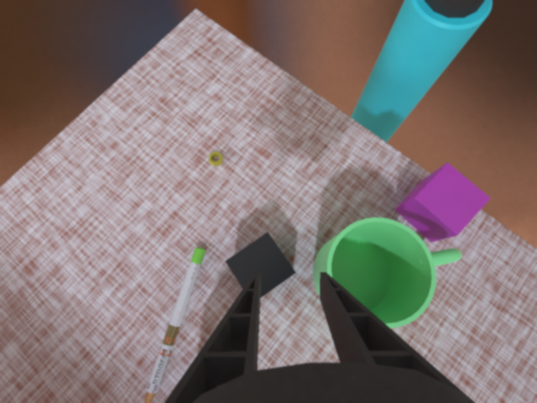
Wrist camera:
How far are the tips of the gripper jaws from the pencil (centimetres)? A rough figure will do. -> The pencil is 17cm away.
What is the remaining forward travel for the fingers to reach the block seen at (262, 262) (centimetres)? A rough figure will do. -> Something like 10cm.
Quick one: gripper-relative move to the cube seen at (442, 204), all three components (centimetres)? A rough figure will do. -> Looks like 13cm to the right, 2cm up and 12cm forward.
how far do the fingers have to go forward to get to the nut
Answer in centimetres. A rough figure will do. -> 18cm.
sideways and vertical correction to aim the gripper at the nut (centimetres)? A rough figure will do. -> 7cm to the left and 6cm up.
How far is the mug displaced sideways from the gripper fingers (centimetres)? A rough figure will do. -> Maybe 10cm to the right.
